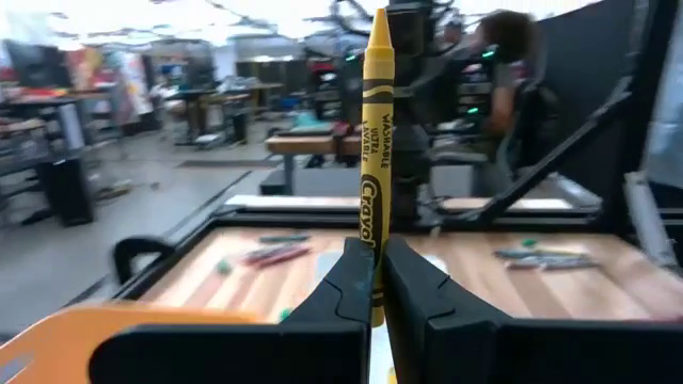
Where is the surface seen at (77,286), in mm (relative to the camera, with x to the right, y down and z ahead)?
(-1571, 540, 2016)

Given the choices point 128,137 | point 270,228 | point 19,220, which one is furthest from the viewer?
point 128,137

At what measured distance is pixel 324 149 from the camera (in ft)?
5.39

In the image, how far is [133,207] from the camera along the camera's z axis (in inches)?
128.60

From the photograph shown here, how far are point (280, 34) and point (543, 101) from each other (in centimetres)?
433.1

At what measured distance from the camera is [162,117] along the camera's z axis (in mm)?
5480

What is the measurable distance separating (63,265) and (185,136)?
3.63m

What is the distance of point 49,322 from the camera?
0.958 feet

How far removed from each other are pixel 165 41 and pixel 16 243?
11.619 ft

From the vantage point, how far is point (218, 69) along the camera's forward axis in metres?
5.21

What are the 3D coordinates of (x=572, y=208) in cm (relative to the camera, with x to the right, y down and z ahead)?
(44.2, 2.6, 66.3)

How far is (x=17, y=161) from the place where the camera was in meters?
2.94

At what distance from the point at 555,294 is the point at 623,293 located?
0.289 ft

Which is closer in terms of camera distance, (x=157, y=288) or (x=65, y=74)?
(x=157, y=288)

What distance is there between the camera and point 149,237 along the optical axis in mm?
527

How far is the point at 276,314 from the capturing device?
0.42 m

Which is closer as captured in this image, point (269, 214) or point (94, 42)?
point (269, 214)

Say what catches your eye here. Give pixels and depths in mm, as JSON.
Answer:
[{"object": "yellow crayon", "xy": [372, 160], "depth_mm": 98}]
